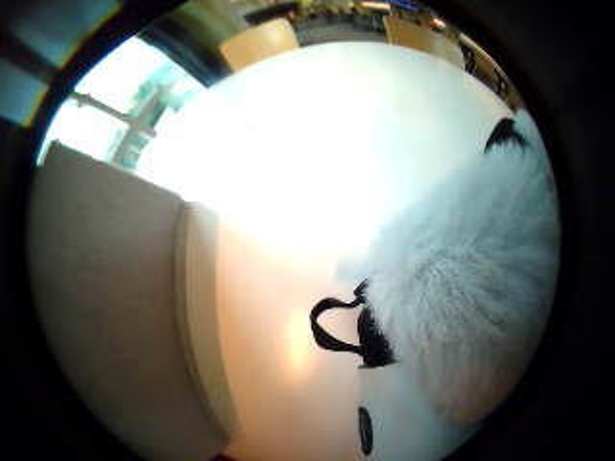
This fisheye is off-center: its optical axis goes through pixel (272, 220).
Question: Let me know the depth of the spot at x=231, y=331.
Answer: 10.5cm

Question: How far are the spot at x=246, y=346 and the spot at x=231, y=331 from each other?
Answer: 1.8cm

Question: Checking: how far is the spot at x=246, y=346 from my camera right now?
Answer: 9.9cm

